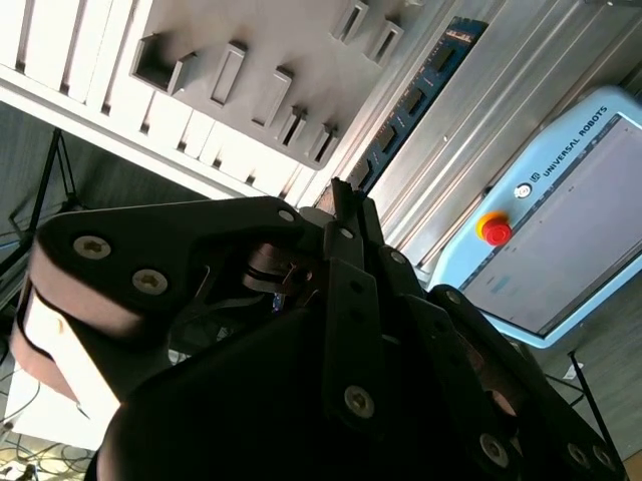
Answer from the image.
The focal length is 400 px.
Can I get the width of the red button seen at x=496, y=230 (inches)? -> Something like 1.1 inches.
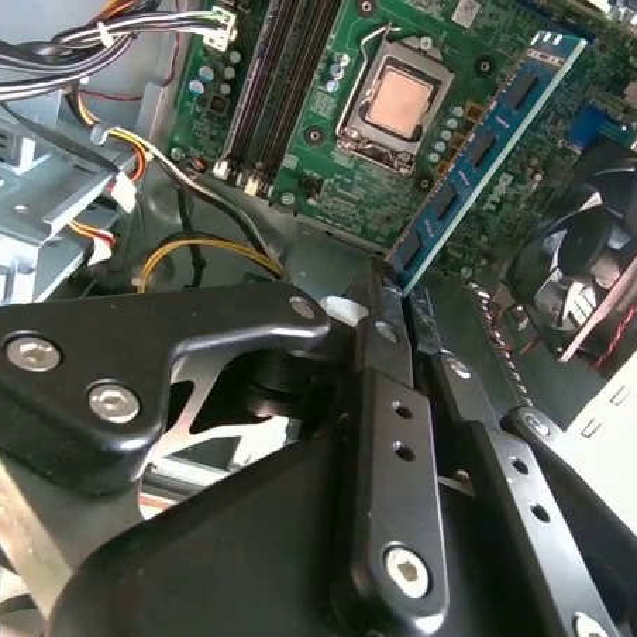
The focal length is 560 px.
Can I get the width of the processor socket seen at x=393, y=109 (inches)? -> Something like 1.9 inches.
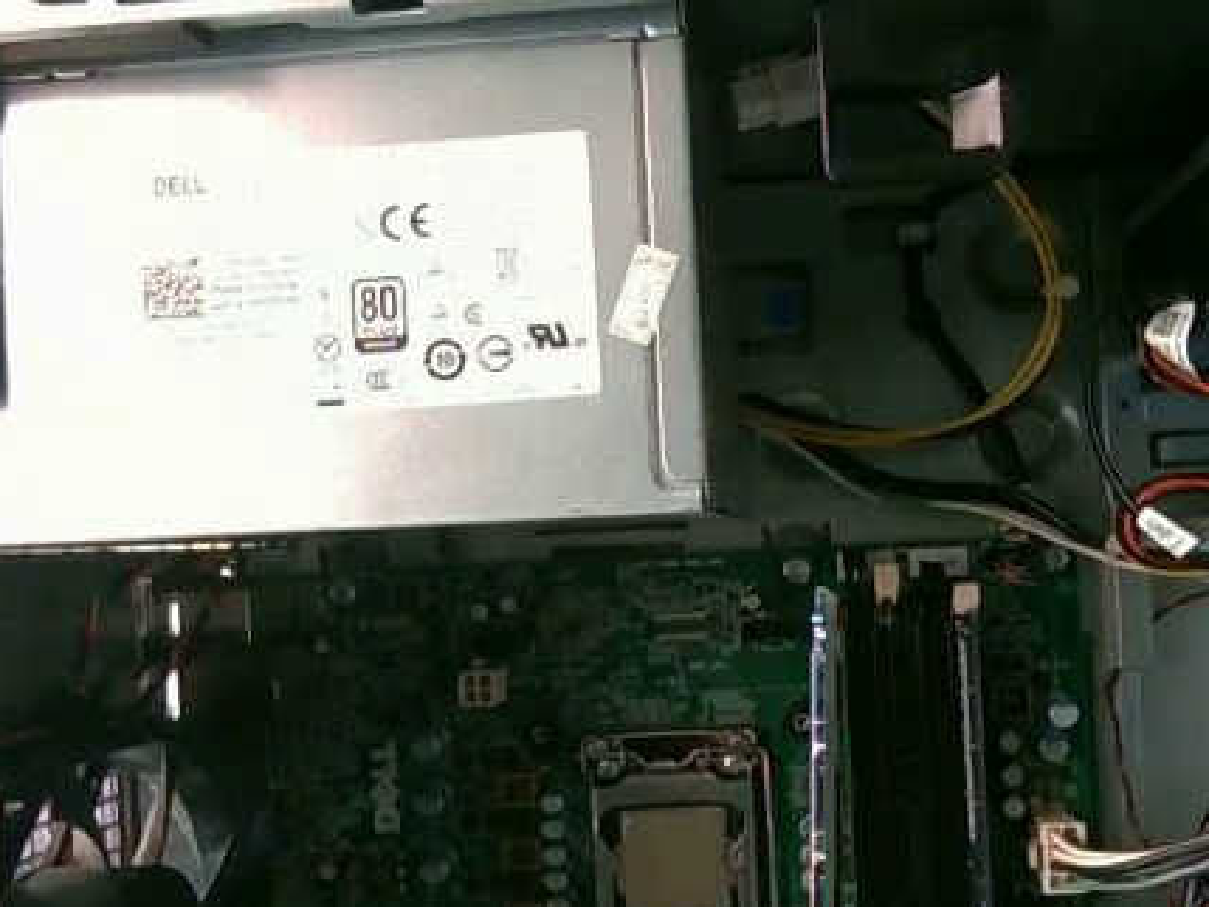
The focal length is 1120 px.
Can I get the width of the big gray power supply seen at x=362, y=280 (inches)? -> Something like 3.1 inches.
